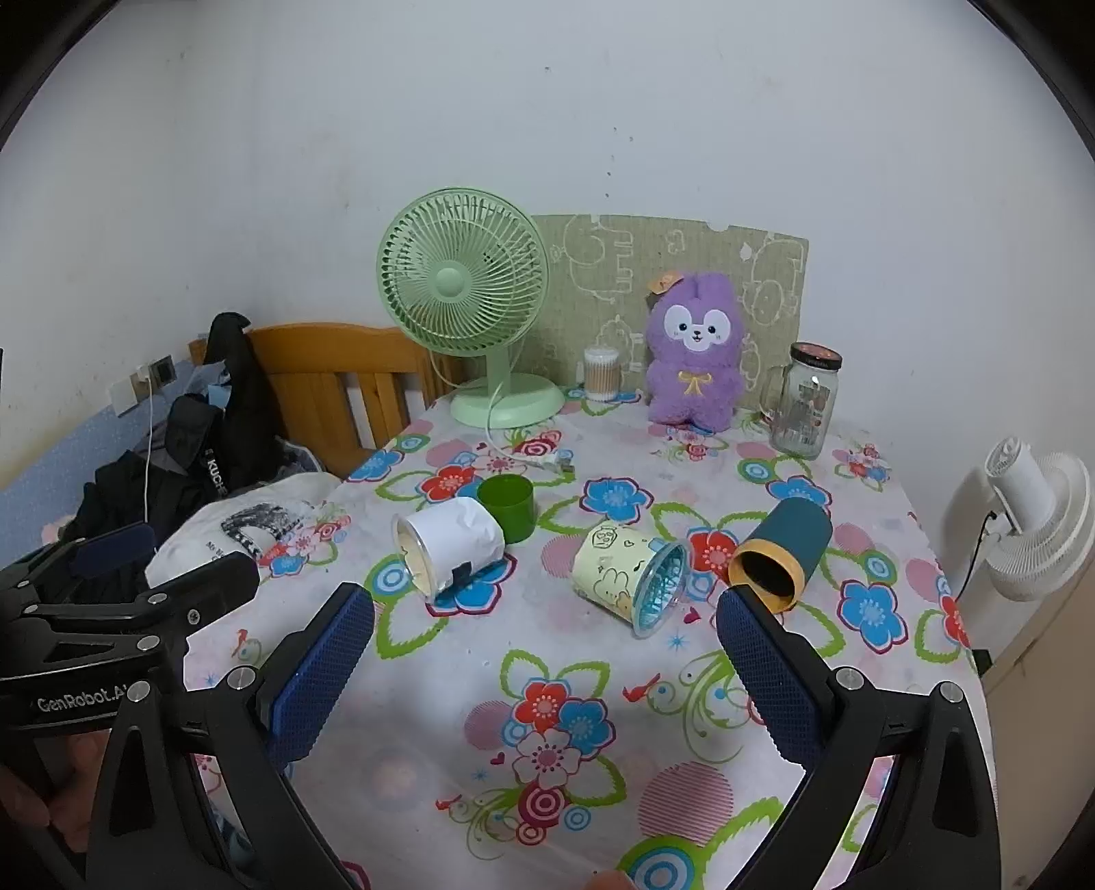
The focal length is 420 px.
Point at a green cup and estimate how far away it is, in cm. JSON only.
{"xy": [511, 514], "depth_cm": 37.1}
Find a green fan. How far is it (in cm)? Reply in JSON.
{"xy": [462, 263], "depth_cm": 42.9}
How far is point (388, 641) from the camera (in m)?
0.296
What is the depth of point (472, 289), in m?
0.447
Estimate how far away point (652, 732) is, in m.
0.227
